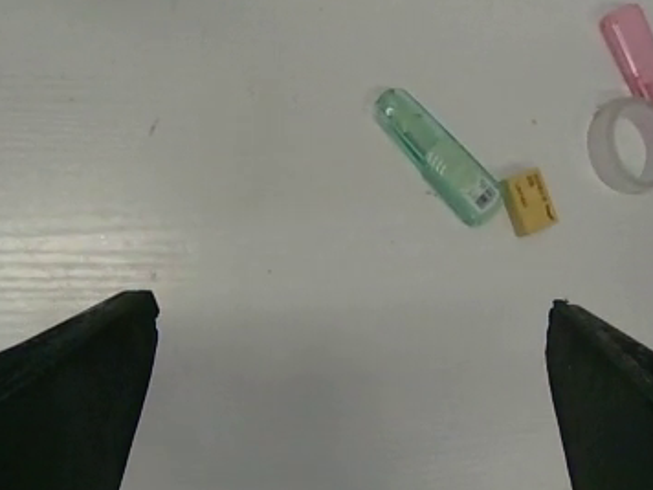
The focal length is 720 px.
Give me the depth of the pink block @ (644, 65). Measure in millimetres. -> 409 mm
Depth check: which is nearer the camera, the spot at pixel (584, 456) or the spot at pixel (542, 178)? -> The spot at pixel (584, 456)
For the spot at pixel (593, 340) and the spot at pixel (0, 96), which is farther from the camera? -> The spot at pixel (0, 96)
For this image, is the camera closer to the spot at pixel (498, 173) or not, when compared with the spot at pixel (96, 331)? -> Nope
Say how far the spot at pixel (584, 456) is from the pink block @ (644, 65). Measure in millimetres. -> 354 mm
